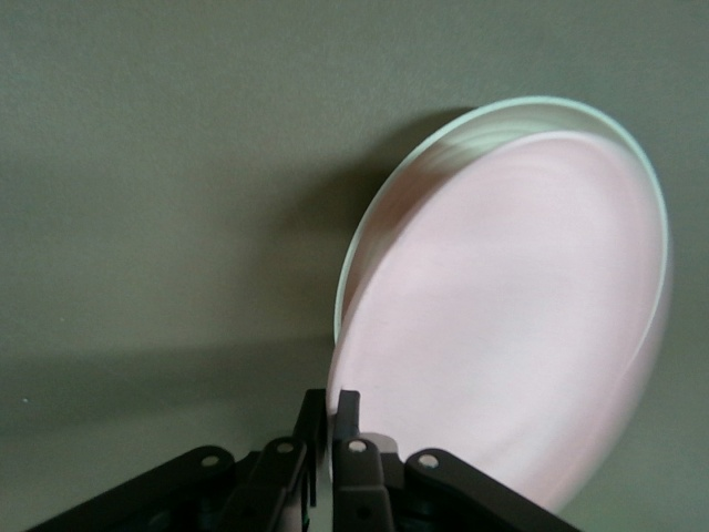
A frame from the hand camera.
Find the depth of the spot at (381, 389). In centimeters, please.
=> 17.8 cm
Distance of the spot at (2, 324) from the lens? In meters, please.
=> 0.166 m
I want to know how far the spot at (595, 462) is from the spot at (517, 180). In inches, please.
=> 7.8 in
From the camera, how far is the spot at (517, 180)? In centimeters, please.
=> 17.9 cm
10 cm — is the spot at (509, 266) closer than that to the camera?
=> Nope
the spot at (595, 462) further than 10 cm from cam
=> Yep
